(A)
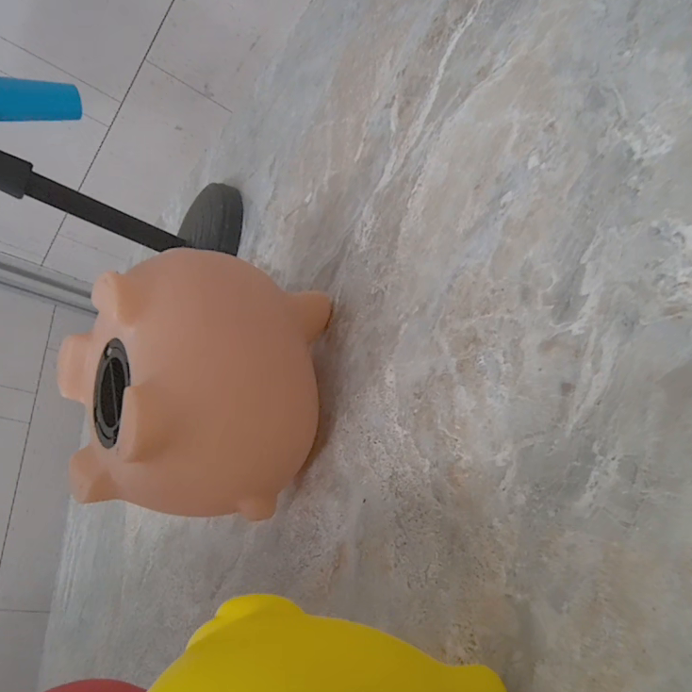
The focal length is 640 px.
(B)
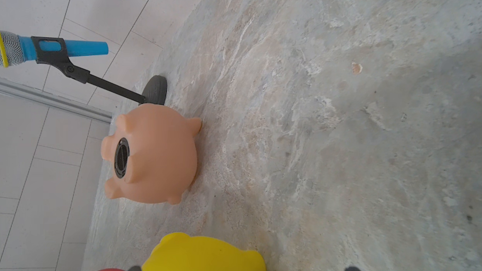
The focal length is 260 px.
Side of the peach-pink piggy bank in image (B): left.
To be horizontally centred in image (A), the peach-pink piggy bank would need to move right.
